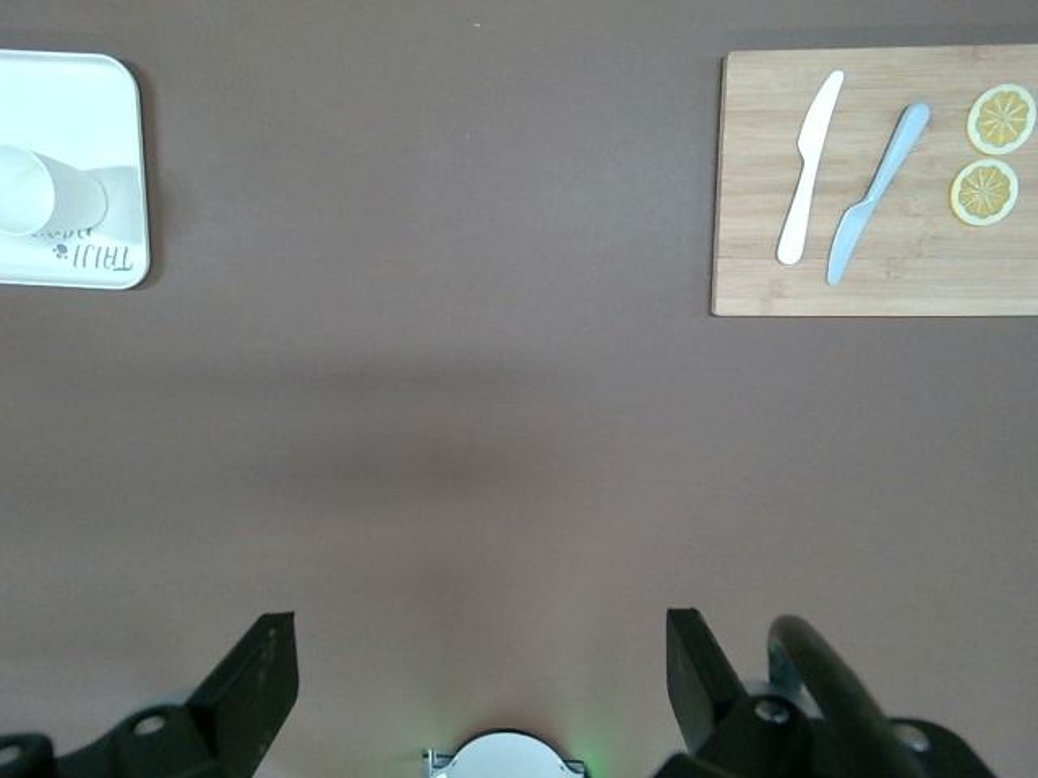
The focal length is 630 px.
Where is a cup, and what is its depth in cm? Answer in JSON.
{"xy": [49, 195], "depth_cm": 58.7}
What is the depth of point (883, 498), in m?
0.648
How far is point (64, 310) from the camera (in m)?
0.652
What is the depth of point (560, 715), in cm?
71.4
